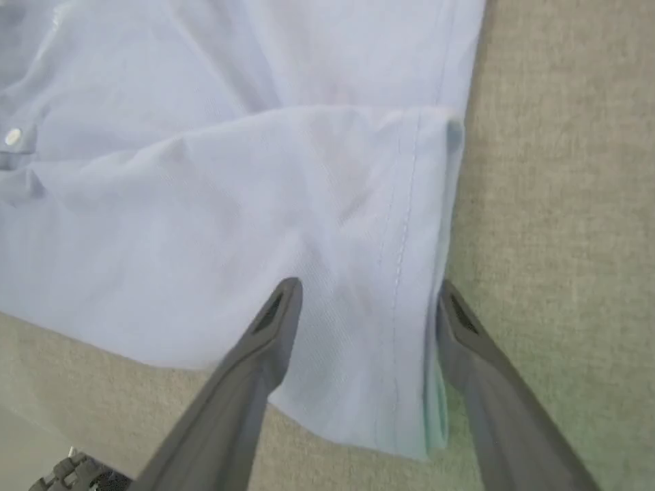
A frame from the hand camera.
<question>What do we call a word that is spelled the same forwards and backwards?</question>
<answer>A word that reads the same both ways is called a palindrome.</answer>
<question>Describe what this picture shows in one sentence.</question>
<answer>Two dark gripper fingers are at the edge of a pale bluish garment that lies partly folded on a beige-grey woven fabric surface.</answer>
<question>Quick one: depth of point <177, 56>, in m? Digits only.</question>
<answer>0.181</answer>
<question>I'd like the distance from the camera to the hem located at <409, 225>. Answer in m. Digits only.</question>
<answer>0.103</answer>
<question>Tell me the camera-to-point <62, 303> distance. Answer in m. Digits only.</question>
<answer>0.195</answer>
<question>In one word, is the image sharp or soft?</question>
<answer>Soft</answer>
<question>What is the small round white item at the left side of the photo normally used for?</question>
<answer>Fastening clothing</answer>
